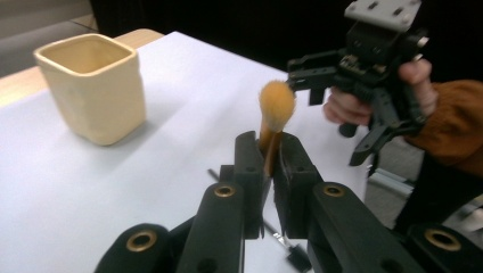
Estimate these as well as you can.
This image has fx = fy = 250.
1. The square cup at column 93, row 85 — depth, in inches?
10.1
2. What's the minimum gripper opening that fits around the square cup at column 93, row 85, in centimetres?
10.6
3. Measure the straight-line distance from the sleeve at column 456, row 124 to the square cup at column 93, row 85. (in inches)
15.8
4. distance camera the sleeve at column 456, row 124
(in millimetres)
279
